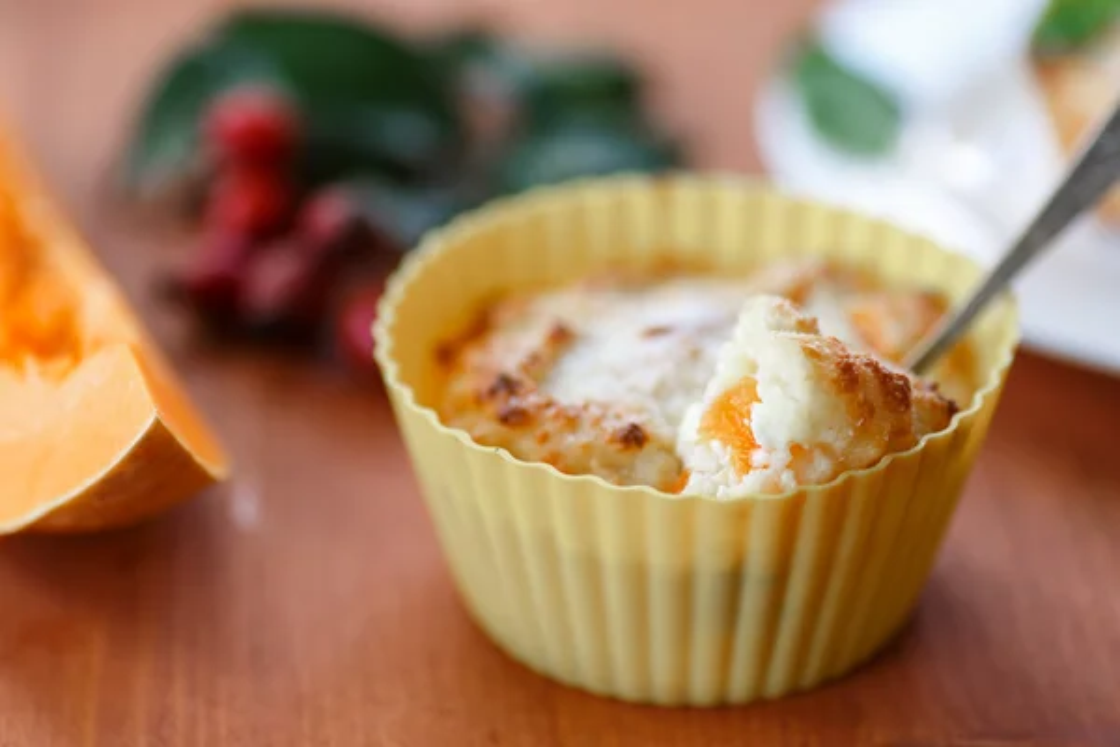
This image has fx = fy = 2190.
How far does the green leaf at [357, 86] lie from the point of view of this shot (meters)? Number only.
0.339
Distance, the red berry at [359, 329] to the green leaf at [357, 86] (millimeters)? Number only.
63
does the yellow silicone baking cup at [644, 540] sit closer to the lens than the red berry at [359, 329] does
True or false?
True.
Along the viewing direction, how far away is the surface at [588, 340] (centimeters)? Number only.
25.0
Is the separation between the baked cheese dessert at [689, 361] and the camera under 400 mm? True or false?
True.
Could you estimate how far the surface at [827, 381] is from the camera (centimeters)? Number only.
21.2
